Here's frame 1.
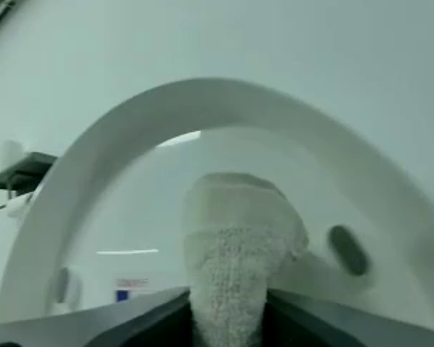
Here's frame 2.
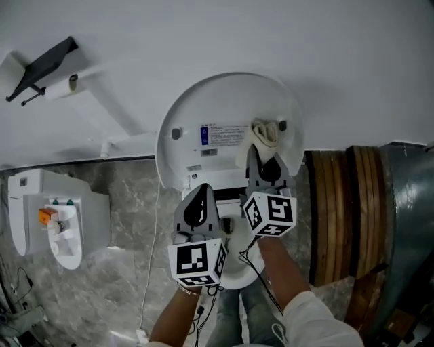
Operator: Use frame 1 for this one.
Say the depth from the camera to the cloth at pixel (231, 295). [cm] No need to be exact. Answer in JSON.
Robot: {"answer_cm": 8}
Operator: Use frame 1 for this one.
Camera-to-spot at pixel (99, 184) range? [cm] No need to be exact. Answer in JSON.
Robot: {"answer_cm": 22}
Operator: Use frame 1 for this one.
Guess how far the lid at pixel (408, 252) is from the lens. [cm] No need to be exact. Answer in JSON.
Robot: {"answer_cm": 11}
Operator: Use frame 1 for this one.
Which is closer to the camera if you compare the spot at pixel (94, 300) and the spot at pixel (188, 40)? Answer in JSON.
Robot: {"answer": "spot at pixel (94, 300)"}
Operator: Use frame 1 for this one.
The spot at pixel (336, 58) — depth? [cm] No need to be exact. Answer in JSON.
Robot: {"answer_cm": 31}
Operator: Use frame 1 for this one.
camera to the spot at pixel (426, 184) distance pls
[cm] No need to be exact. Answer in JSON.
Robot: {"answer_cm": 23}
